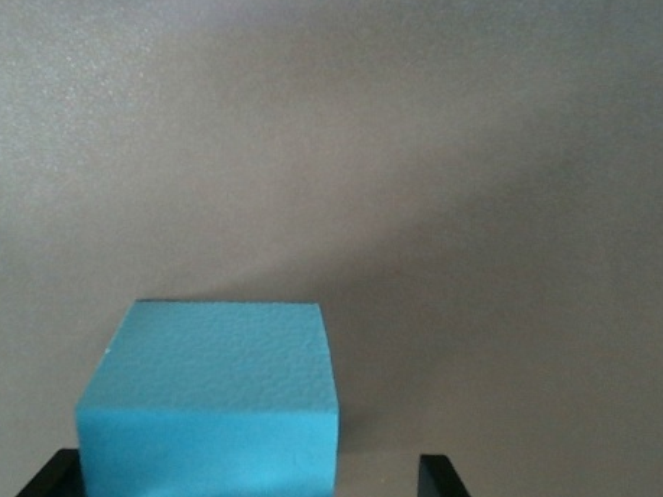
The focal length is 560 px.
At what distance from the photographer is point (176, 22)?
5.91 inches

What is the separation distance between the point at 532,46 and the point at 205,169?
98 mm

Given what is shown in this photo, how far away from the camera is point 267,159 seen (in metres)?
0.164

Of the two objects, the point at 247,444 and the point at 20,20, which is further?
the point at 20,20

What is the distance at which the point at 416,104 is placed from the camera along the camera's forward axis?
0.534 feet

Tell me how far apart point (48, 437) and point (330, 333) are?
107 mm

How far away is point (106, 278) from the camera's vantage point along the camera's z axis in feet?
0.563

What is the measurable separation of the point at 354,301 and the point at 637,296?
0.092m

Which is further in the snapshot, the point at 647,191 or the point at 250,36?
the point at 647,191

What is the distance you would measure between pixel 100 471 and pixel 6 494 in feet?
0.348

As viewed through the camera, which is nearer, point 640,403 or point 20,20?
point 20,20

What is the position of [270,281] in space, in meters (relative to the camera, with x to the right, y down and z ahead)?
(-0.019, 0.010, 0.177)

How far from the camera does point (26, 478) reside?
194 millimetres

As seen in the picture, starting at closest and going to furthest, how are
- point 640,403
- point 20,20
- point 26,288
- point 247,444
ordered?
point 247,444
point 20,20
point 26,288
point 640,403

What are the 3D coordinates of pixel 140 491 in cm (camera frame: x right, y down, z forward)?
(-4.5, 5.8, 12.6)

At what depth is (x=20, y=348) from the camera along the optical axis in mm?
177

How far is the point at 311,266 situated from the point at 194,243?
0.122ft

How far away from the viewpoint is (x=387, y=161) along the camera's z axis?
0.167 metres

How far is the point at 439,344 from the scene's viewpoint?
7.42 inches

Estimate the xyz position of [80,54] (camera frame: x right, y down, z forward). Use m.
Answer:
(-0.069, -0.053, 0.150)

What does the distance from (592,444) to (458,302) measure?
79 millimetres

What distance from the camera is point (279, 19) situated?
152 mm

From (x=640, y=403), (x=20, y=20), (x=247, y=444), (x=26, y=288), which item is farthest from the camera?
(x=640, y=403)
